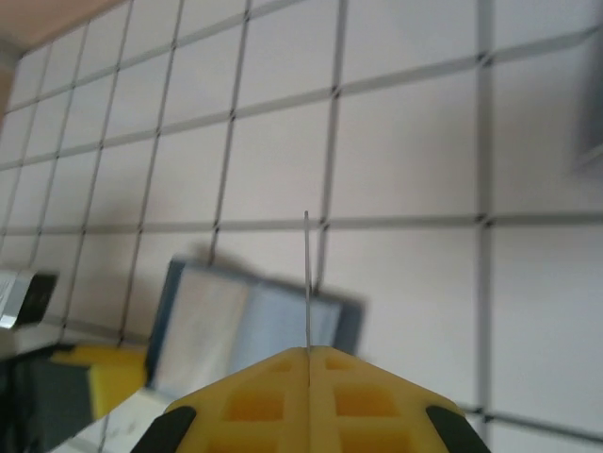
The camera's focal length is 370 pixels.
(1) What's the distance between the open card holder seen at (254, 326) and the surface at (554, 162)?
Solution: 20.6 cm.
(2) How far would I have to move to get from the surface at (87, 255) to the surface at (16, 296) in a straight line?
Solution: 14.4 cm.
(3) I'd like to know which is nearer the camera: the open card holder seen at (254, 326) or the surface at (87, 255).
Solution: The open card holder seen at (254, 326).
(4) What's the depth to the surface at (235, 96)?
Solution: 32.6 cm.
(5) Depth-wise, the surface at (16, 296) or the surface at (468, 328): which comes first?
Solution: The surface at (468, 328).
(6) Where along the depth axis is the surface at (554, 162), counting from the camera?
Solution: 19.2 cm.
